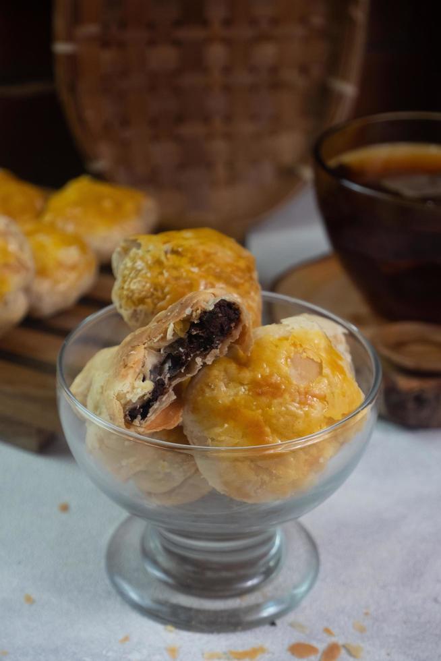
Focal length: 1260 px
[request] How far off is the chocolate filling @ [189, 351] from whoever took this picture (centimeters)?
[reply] Close to 38.7 cm.
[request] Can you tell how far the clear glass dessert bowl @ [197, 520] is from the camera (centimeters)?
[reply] It's about 40.3 cm away.
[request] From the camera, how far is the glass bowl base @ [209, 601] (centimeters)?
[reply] Its depth is about 43.0 cm.
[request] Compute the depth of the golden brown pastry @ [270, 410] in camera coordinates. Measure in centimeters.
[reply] 39.0 cm, roughly.
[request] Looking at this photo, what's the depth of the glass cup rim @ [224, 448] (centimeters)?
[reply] Around 37.8 cm.
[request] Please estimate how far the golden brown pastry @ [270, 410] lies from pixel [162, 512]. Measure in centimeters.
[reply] approx 5.0 cm
